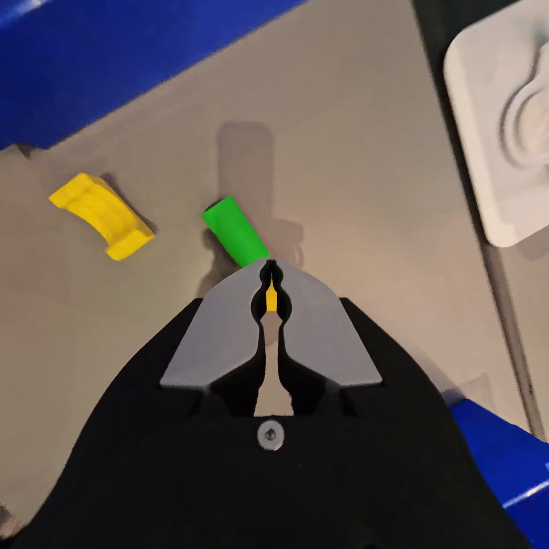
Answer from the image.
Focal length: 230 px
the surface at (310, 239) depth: 23.6 cm
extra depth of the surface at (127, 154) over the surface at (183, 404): 13.6 cm
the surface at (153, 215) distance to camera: 20.8 cm
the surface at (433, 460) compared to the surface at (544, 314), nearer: the surface at (433, 460)
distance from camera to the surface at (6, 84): 11.8 cm
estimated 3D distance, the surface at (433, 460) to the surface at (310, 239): 20.1 cm
